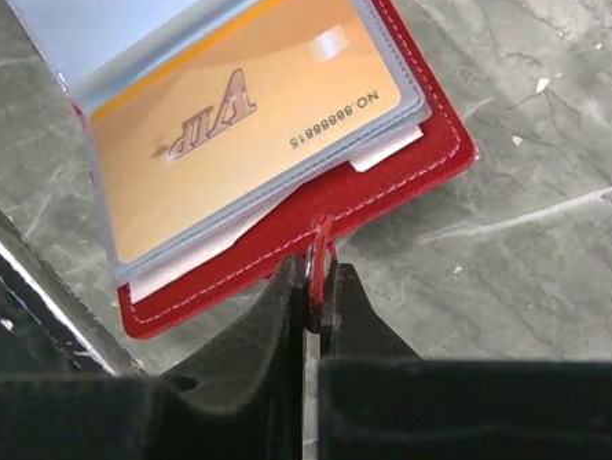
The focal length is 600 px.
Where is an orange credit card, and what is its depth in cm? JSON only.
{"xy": [281, 84], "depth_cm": 15.5}
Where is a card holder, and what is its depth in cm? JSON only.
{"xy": [422, 153], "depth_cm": 14.3}
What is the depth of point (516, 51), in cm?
17.6
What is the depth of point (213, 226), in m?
0.151
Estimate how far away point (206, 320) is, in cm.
20.2
